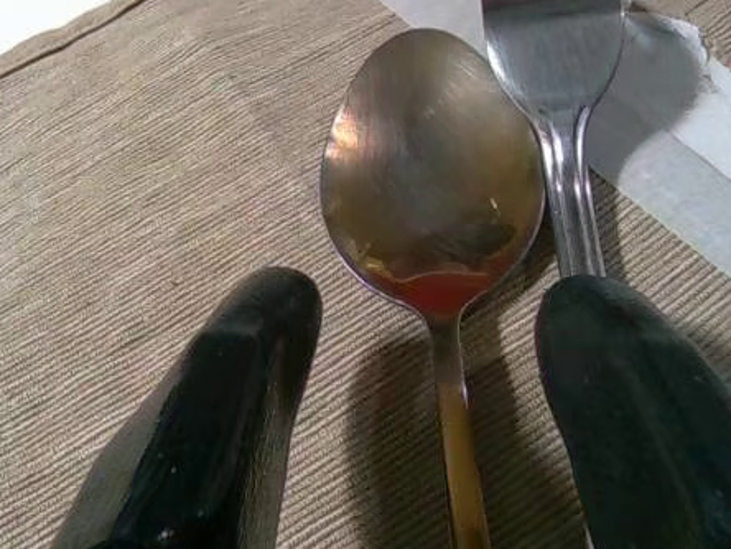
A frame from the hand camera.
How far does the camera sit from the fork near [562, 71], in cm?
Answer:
Looks like 12.8 cm.
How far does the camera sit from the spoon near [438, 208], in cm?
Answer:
Looks like 12.5 cm.
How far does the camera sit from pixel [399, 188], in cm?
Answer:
Looks like 12.8 cm.
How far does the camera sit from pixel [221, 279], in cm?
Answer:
Looks like 13.1 cm.
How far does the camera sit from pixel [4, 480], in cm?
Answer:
Looks like 11.9 cm.
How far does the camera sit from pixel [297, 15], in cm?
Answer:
Looks like 17.2 cm.
